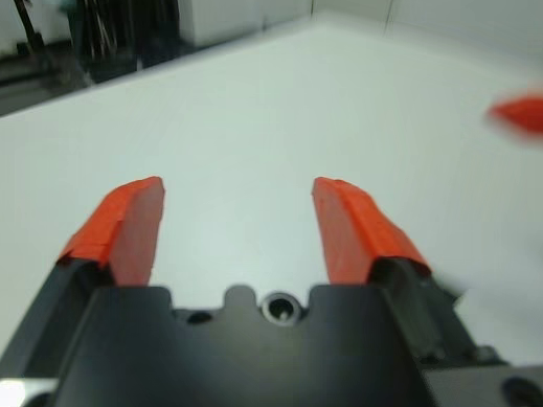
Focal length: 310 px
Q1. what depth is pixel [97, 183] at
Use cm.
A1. 33.4 centimeters

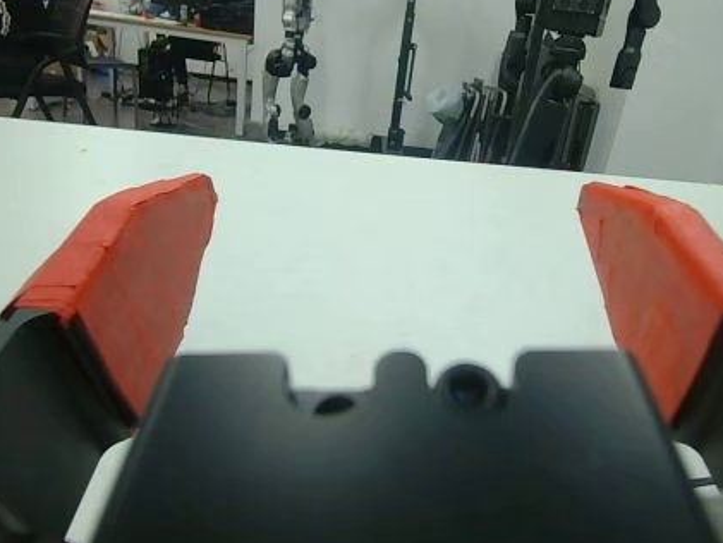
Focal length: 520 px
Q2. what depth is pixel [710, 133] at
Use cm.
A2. 216.5 centimeters

